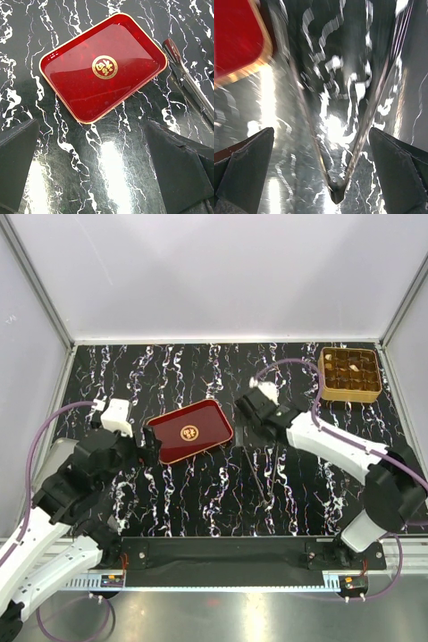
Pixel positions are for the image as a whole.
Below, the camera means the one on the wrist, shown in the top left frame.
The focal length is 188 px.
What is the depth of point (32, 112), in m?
0.362
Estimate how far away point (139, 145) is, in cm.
36.8
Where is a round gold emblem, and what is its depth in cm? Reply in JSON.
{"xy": [105, 67], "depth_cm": 40.2}
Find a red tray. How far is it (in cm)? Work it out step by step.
Position in the image: (84, 85)
Edge pixels: (81, 34), (127, 97)
Span in the image = √((127 − 81)² + (97 − 34)²) = 78 px
Actual span ≈ 16.9 cm
Distance = focal length × actual span / span in the image = 188 × 16.9 / 78 = 40.7 cm
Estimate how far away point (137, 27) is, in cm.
42.2
